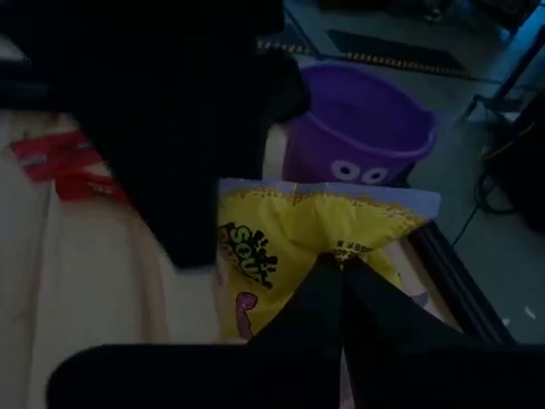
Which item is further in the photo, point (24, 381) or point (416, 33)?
point (416, 33)

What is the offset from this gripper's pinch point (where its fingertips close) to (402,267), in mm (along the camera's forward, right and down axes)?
(311, 132, 54)

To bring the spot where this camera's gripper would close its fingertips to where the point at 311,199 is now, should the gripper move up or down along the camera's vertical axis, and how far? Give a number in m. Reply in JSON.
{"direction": "up", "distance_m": 0.021}

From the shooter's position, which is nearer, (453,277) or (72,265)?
(72,265)

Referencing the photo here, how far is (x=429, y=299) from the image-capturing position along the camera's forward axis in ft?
1.30

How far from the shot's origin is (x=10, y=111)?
437mm

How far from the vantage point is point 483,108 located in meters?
2.92

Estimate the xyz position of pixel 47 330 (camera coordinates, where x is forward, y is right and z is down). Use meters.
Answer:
(0.292, -0.170, 0.095)

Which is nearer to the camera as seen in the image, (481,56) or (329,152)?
(329,152)

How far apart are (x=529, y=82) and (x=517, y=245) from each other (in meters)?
1.81

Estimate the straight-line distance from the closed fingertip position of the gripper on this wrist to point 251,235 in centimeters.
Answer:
2.8

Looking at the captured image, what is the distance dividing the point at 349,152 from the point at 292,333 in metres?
0.29

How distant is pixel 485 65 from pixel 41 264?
14.622ft

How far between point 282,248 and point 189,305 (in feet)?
0.81

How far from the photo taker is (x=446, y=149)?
93.07 inches

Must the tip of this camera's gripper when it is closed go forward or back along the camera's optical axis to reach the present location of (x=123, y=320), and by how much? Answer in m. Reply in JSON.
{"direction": "forward", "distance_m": 0.201}

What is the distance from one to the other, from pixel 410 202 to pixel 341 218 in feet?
0.07

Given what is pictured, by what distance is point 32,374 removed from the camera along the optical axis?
0.27m

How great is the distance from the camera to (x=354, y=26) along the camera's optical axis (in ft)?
11.47

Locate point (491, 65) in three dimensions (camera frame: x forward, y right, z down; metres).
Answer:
(3.766, 2.361, -1.503)

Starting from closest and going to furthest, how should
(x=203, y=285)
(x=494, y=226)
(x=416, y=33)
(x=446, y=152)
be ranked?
(x=203, y=285) → (x=494, y=226) → (x=446, y=152) → (x=416, y=33)

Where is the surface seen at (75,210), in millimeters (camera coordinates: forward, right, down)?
(369, -187, 6)

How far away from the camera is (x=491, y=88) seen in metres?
3.34

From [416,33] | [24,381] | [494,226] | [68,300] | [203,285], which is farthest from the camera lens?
[416,33]

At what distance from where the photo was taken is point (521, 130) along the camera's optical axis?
199.7 centimetres

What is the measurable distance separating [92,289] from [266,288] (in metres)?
0.26

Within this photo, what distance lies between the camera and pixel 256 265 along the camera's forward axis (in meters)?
0.11
